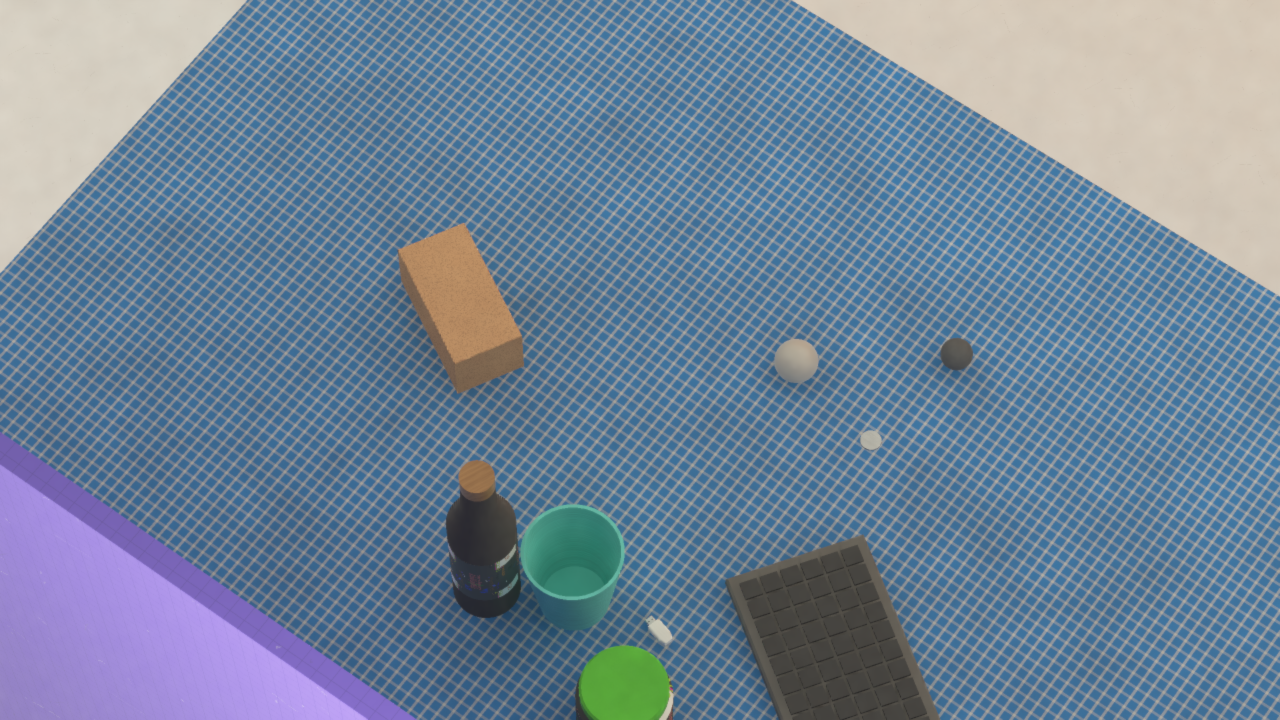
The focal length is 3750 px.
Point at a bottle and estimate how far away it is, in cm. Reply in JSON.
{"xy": [483, 545], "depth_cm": 315.9}
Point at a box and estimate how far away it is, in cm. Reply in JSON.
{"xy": [461, 308], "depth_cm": 335.8}
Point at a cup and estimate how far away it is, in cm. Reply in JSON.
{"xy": [573, 564], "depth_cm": 330.5}
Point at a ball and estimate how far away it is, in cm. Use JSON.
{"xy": [956, 354], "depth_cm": 337.4}
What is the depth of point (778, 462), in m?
3.357
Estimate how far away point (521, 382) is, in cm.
339.3
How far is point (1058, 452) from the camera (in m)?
3.361
